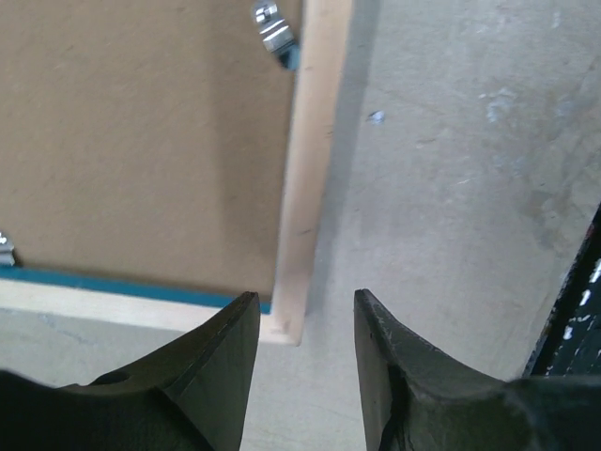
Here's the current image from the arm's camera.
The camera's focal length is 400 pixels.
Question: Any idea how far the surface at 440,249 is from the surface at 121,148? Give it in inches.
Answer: 5.2 in

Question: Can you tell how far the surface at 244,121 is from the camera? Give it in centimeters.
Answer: 14.4 cm

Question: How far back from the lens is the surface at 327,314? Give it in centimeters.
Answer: 19.0 cm

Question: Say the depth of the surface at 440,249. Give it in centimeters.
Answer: 17.0 cm

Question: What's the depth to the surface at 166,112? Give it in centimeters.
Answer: 14.5 cm

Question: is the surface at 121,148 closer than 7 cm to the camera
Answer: no

